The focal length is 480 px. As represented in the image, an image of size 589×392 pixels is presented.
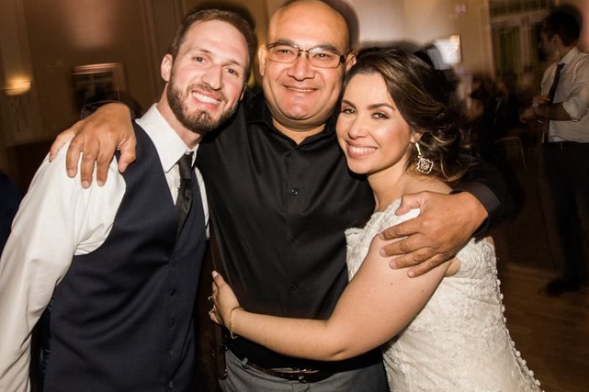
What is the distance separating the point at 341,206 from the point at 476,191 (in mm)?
394

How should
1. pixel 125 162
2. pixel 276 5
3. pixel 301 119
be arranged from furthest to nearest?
pixel 276 5
pixel 301 119
pixel 125 162

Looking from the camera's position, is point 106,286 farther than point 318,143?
No

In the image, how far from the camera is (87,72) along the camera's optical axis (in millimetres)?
7841

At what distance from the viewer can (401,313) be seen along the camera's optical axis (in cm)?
122

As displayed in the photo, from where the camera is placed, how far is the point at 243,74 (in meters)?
1.47

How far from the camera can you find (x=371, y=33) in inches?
439

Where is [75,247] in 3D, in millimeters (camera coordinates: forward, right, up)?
(1181, -539, -121)

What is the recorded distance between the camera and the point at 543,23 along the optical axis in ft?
11.6

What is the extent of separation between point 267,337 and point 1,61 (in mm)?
7608

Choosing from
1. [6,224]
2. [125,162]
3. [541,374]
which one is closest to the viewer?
[125,162]

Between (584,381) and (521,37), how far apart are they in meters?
7.16

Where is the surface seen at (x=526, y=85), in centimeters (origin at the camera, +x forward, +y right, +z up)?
(783, 381, 184)

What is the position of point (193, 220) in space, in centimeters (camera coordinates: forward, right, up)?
(142, -30, -7)

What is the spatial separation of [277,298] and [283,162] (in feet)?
1.36

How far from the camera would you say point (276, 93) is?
149cm

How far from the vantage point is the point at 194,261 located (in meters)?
1.45

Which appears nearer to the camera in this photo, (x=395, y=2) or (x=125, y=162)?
(x=125, y=162)

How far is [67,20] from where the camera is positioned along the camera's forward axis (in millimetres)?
7521

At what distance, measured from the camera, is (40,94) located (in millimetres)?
7408

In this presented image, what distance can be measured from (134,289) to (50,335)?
0.89ft

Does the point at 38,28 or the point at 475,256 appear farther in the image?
the point at 38,28

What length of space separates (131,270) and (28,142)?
23.7ft
